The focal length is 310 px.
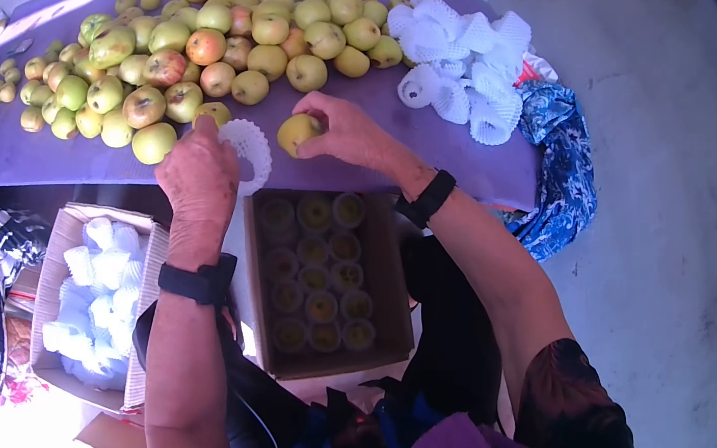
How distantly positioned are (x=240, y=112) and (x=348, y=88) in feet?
0.624

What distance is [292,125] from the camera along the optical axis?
37.0 centimetres

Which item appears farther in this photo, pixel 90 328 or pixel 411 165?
pixel 90 328

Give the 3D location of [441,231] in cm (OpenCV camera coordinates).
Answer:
(9.4, 0.8, 34.4)

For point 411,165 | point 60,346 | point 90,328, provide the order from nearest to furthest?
point 411,165 → point 60,346 → point 90,328

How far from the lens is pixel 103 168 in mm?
359

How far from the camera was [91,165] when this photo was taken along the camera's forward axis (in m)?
0.354

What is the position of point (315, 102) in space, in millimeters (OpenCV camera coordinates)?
(-48, -147, 356)

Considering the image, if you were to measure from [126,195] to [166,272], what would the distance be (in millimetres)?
732

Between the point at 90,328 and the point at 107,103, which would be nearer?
the point at 107,103

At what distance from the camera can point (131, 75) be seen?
1.124 feet

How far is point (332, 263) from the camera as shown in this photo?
0.790 metres

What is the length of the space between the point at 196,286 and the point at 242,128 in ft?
0.622

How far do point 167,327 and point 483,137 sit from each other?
55.7cm

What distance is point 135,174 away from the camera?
0.370m

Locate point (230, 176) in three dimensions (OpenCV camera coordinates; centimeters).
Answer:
(-12.1, -4.7, 27.9)

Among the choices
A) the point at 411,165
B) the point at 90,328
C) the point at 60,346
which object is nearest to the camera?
the point at 411,165

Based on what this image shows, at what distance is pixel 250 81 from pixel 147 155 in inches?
7.26

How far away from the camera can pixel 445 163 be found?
1.611 feet

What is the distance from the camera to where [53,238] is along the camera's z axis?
44.4cm

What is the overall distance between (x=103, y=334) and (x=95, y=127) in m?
0.439

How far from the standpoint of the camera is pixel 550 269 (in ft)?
2.197

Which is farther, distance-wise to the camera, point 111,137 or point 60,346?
point 60,346
